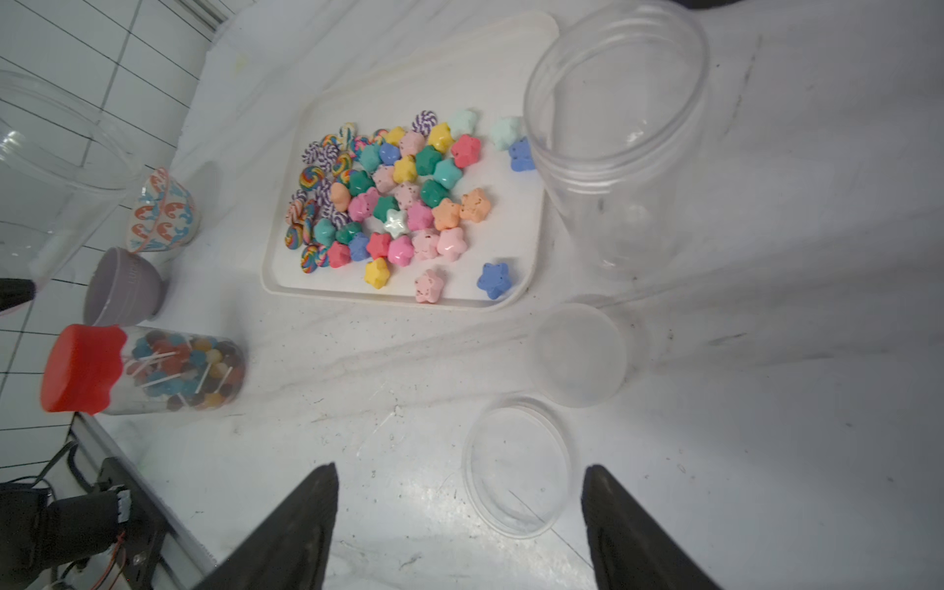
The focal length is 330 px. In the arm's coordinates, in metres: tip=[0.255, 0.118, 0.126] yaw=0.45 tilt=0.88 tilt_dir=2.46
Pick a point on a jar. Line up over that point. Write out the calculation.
Jar: at (135, 369)
Where the gripper would land: (550, 445)
Offset right in the image ≈ -0.327 m
Offset up in the image ≈ 0.046 m
Image right, in the arm's axes = (cos(yaw), sin(yaw)) = (cos(0.45), sin(0.45)) = (0.900, 0.435)
Image up, in the arm's axes = (-sin(yaw), cos(yaw)) = (-0.435, 0.900)
Move = offset right × image right + offset up × image up = -0.327 × (0.900, 0.435) + 0.046 × (-0.435, 0.900) = (-0.314, -0.101) m
Target = tip + move = (0.255, 0.118) + (-0.314, -0.101) = (-0.059, 0.017) m
Distance to move = √((-0.314)² + (-0.101)²) = 0.330 m
Lined up before moving (within 0.02 m)? 0.330 ≥ 0.02, so no
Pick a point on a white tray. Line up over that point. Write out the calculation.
White tray: at (473, 74)
Where the gripper would land: (550, 445)
Offset right in the image ≈ -0.041 m
Offset up in the image ≈ 0.273 m
Image right, in the arm's axes = (cos(yaw), sin(yaw)) = (cos(0.45), sin(0.45)) = (0.900, 0.435)
Image up, in the arm's axes = (-sin(yaw), cos(yaw)) = (-0.435, 0.900)
Move = offset right × image right + offset up × image up = -0.041 × (0.900, 0.435) + 0.273 × (-0.435, 0.900) = (-0.156, 0.228) m
Target = tip + move = (0.255, 0.118) + (-0.156, 0.228) = (0.099, 0.346) m
Distance to move = √((-0.156)² + 0.228²) = 0.276 m
Lined up before moving (within 0.02 m)? 0.276 ≥ 0.02, so no
